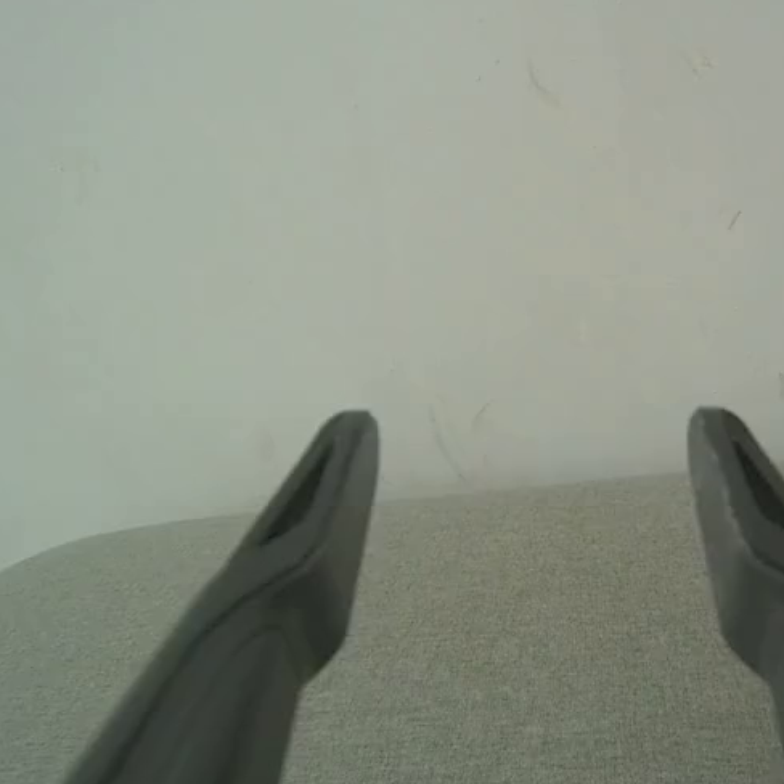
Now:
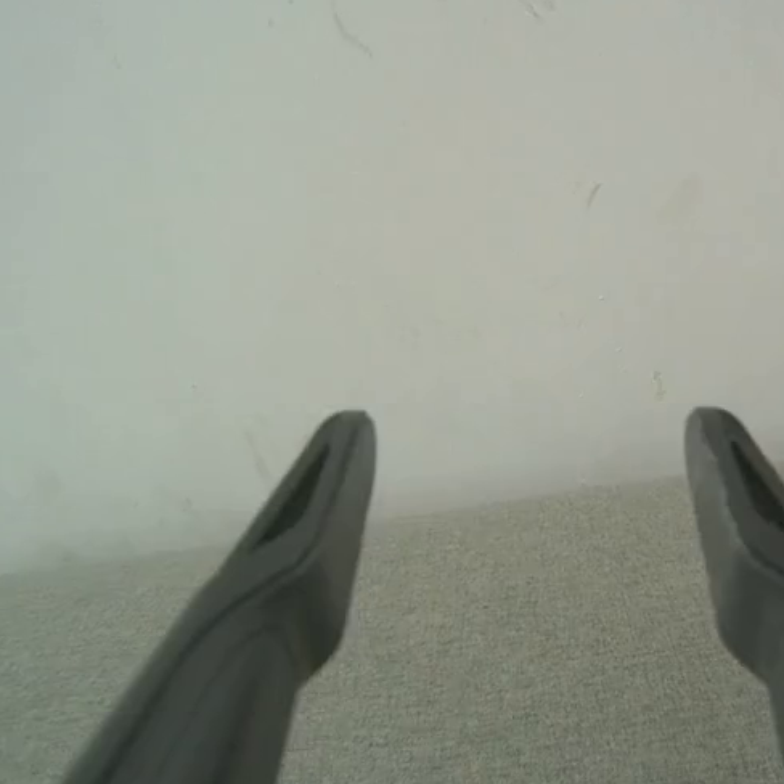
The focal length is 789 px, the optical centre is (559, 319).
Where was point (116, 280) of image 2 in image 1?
[338, 278]
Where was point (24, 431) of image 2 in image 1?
[252, 398]
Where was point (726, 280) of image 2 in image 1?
out of view
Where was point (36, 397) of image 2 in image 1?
[265, 370]
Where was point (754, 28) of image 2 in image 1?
out of view
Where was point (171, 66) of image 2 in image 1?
[398, 110]
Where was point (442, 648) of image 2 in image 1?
[616, 574]
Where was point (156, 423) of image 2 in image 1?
[357, 397]
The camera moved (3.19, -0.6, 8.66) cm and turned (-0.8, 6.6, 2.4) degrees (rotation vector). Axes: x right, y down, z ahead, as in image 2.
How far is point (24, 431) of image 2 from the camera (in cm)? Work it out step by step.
Match in image 1: (252, 398)
Lens distortion: too large to triangulate
Depth ≈ 46.9 cm
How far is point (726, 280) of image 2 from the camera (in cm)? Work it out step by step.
Match in image 1: out of view, so can't triangulate
Depth ≈ 46.5 cm
